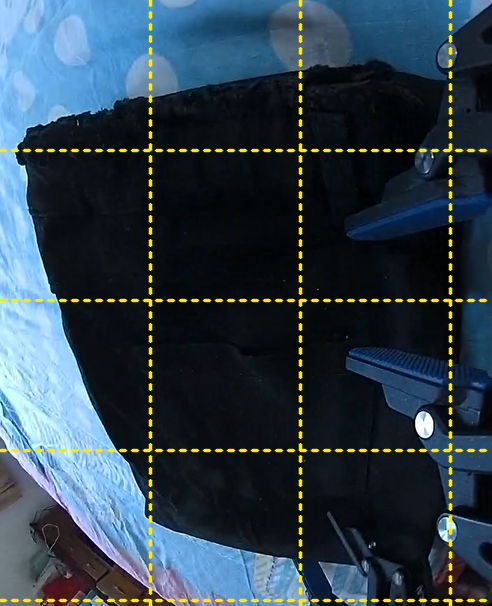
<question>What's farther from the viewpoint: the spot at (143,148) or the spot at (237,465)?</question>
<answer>The spot at (237,465) is more distant.</answer>
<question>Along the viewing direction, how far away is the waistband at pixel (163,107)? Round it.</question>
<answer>It's about 11 cm away.</answer>
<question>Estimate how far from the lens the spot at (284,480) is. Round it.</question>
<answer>Close to 17 cm.</answer>
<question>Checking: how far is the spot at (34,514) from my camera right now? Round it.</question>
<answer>About 201 cm.</answer>
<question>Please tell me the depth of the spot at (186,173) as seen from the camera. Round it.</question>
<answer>Its depth is about 11 cm.</answer>
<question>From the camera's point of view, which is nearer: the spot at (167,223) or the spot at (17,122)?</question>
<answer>Pretty sure it's the spot at (167,223).</answer>
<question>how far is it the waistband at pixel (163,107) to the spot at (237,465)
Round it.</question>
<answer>About 17 cm, straight-line.</answer>
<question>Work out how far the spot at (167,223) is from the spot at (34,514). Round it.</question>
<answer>Close to 292 cm.</answer>
